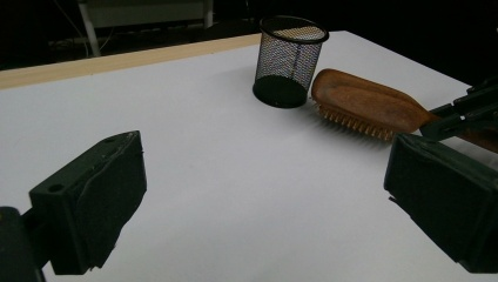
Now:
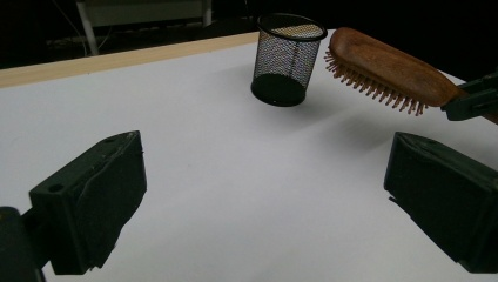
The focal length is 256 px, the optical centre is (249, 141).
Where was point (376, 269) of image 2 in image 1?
[378, 270]
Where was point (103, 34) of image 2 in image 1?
[105, 35]
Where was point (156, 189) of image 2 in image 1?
[156, 190]
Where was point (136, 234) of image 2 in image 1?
[139, 234]
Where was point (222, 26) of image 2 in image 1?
[224, 27]
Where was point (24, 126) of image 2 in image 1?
[27, 126]
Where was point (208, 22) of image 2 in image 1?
[209, 24]
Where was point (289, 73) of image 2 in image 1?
[291, 75]
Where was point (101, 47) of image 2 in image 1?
[103, 48]
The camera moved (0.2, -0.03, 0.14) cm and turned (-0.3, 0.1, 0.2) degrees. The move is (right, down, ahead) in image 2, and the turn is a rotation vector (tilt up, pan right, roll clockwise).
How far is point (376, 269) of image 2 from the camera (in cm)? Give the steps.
Match in image 1: (378, 270)
Lens distortion: small
Corrected for the turn = (378, 270) rotated by (0.3, -0.1, -0.2) degrees = (378, 268)
Shift in x = 378 - 376 = 2 px, too small to triangulate
Depth: about 20.5 cm
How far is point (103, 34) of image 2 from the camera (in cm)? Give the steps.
Match in image 1: (105, 35)
Lens distortion: small
Corrected for the turn = (105, 35) rotated by (0.3, -0.1, -0.2) degrees = (104, 34)
Shift in x = 104 - 103 = 1 px, too small to triangulate
Depth: about 183.4 cm
